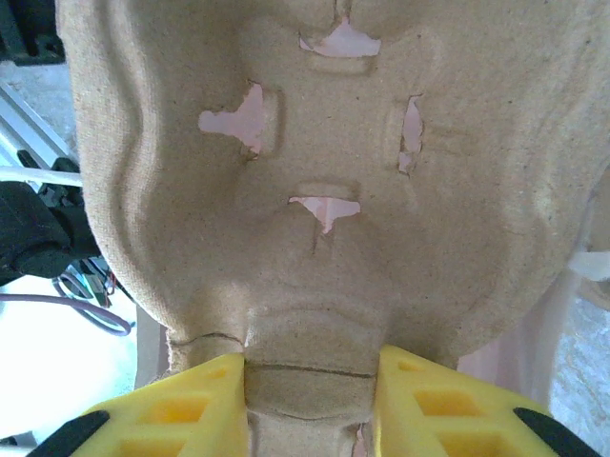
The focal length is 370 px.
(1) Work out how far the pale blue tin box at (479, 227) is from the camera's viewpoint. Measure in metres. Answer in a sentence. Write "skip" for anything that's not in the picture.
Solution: skip
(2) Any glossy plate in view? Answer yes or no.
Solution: No
(3) Could you work out the distance between the brown cup carrier at (315, 161) and the point at (28, 357)? Measure in metres. Answer in a sentence. Write "skip" for anything that's not in the picture.
Solution: The vector from the brown cup carrier at (315, 161) to the point at (28, 357) has a length of 0.612 m.
